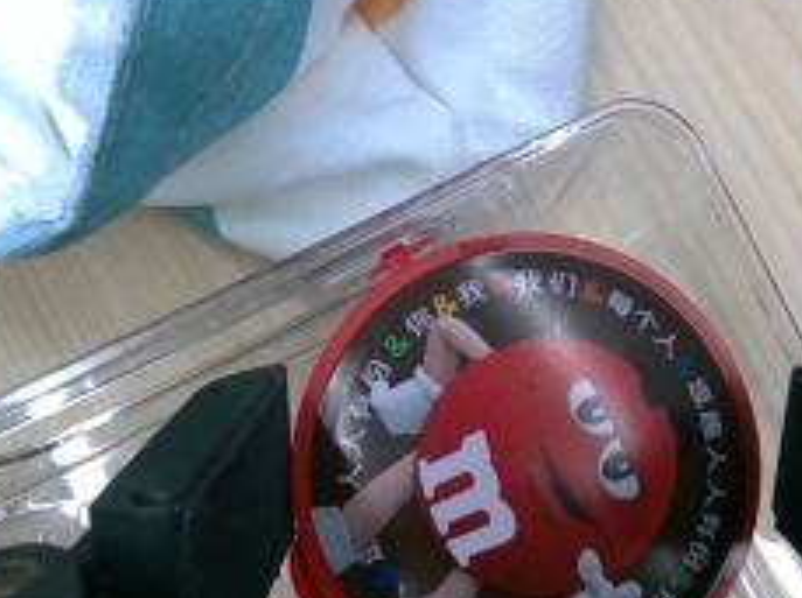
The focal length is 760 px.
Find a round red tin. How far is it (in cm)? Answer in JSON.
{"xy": [527, 431], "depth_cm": 8.4}
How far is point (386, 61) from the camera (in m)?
0.169
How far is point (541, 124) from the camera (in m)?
0.167
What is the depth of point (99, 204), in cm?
10.5
